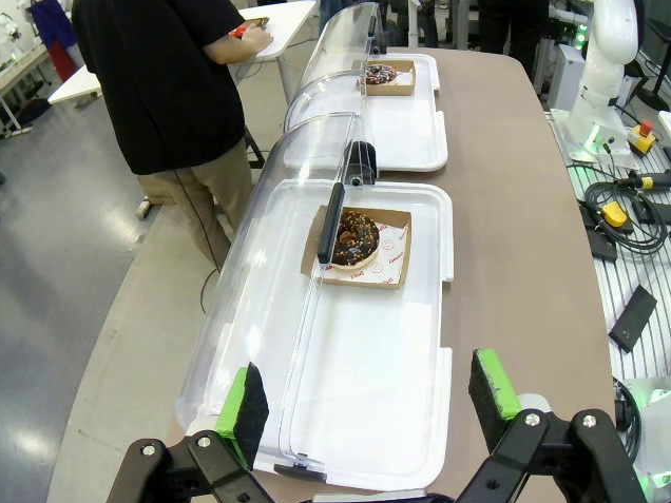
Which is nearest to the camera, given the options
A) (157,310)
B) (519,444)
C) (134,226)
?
(519,444)

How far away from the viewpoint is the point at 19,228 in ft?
6.815

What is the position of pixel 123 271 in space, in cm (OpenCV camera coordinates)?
(-107.5, 9.9, 174.4)

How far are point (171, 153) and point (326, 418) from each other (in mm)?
758

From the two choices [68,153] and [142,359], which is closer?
[142,359]

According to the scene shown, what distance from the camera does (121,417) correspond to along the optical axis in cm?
130.4

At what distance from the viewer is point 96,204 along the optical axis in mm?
2079

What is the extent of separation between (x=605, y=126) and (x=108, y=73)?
1.228m

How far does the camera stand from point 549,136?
27.55 inches

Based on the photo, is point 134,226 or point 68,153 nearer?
point 134,226

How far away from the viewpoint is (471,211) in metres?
0.602

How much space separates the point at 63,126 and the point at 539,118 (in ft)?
12.458

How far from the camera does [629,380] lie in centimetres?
52.1

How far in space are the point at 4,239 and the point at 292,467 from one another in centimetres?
290.8

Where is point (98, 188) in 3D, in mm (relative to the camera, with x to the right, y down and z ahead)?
(-1564, -424, 2175)

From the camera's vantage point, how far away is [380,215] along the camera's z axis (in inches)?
22.94

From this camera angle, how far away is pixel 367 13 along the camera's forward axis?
2.338 feet
